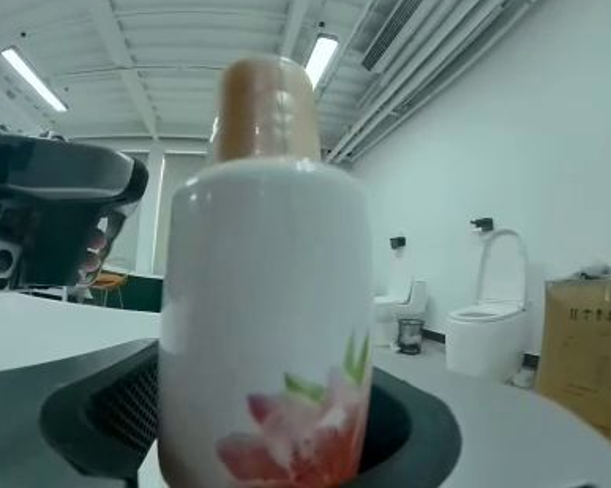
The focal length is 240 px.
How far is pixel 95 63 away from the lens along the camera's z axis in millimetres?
1752

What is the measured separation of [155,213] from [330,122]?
135.16 inches

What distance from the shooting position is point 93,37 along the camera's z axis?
140.4cm

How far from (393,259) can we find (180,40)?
3.858m

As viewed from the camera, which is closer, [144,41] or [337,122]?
[144,41]

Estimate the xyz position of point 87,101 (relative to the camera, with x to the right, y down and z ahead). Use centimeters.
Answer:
(-323.7, -226.0, 232.5)

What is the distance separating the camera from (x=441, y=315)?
260.6 cm

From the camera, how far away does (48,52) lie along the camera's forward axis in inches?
49.44

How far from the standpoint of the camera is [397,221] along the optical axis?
3388mm

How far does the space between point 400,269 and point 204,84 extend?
3.668 metres

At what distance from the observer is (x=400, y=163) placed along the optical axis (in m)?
3.294

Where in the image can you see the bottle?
(262, 304)

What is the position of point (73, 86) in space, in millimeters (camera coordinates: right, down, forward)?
(-3116, -2288, 1916)

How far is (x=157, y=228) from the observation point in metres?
3.568

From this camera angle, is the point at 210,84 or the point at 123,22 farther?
the point at 210,84

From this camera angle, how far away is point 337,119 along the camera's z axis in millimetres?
3755

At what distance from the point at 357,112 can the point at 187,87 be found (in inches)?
100.94

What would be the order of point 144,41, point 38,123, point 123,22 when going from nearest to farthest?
point 123,22
point 144,41
point 38,123
